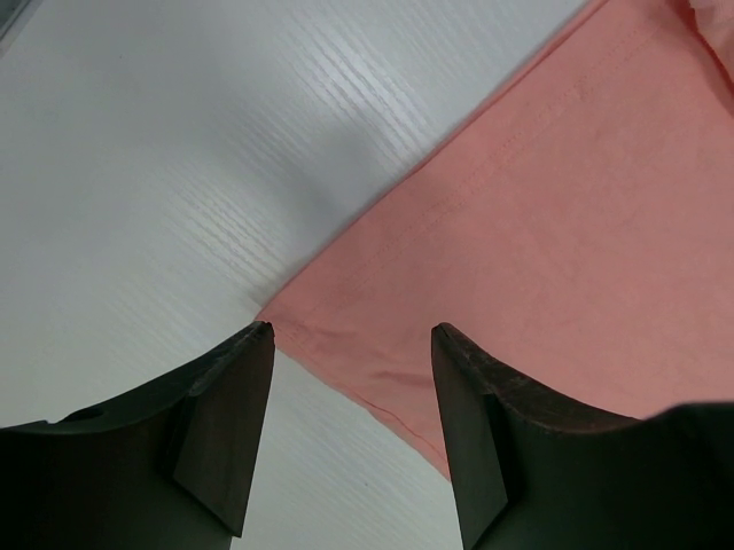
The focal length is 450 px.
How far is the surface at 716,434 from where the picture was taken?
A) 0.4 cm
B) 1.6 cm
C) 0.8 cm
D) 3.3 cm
D) 3.3 cm
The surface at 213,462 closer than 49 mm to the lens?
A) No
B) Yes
A) No
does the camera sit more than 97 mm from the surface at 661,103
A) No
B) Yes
B) Yes
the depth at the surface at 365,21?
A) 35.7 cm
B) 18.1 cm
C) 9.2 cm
B) 18.1 cm
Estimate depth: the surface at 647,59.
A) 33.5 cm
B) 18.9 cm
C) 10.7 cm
B) 18.9 cm
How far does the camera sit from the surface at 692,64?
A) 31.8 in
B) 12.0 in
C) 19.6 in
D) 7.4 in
D) 7.4 in
